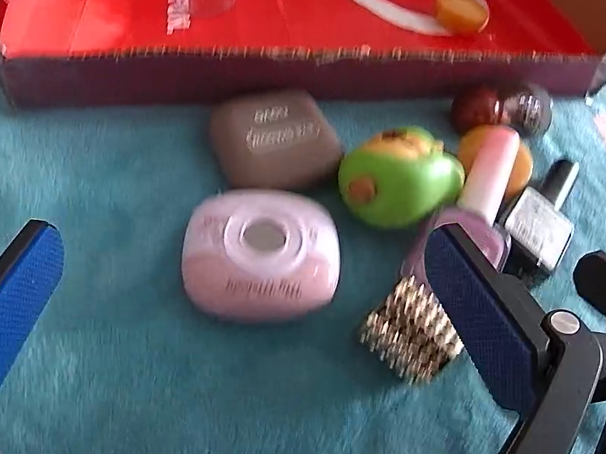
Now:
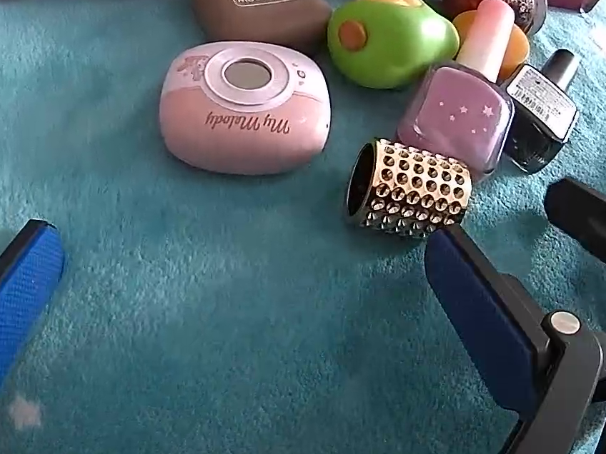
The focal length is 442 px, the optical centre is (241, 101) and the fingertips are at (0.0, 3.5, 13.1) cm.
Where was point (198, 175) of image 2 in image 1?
[219, 325]
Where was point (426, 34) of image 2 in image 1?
[432, 182]
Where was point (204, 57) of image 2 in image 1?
[222, 217]
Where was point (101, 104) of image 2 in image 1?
[125, 248]
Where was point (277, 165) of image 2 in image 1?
[292, 316]
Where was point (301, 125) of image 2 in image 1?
[313, 284]
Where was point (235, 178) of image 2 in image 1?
[253, 327]
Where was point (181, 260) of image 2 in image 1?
[206, 399]
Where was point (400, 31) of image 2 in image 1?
[408, 185]
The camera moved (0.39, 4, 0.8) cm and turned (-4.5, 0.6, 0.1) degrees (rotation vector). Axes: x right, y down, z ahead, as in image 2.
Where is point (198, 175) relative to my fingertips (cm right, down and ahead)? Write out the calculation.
In image 1: (219, 325)
Lens distortion: too large to triangulate
Depth ≈ 12.9 cm
Right of the camera = (x - centre x) × depth / focal length = (198 - 241) × 12.9 / 442 = -1.3 cm
Down from the camera = (y - centre y) × depth / focal length = (175 - 101) × 12.9 / 442 = 2.2 cm
Offset = (right, down, depth) - fingertips = (-1.3, 2.2, 12.9) - (0.0, 3.5, 13.1) = (-1.3, -1.3, -0.2) cm
Between the fingers? maybe
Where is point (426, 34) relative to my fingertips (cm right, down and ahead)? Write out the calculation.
In image 1: (432, 182)
Lens distortion: too large to triangulate
Depth ≈ 13.8 cm
Right of the camera ≈ 6.2 cm
Down from the camera ≈ -2.2 cm
Offset = (right, down, depth) - fingertips = (6.2, -2.2, 13.8) - (0.0, 3.5, 13.1) = (6.2, -5.7, 0.7) cm
Between the fingers? no
